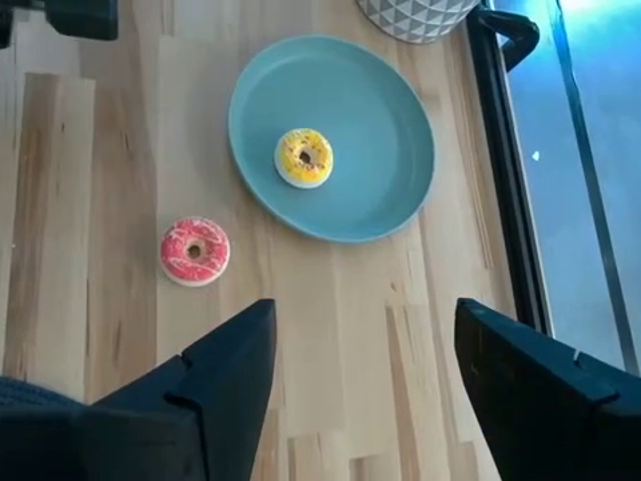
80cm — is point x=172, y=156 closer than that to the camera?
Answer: yes
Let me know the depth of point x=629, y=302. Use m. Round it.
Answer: Its depth is about 1.68m.
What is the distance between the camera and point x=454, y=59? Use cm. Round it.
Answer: Looks like 45cm.
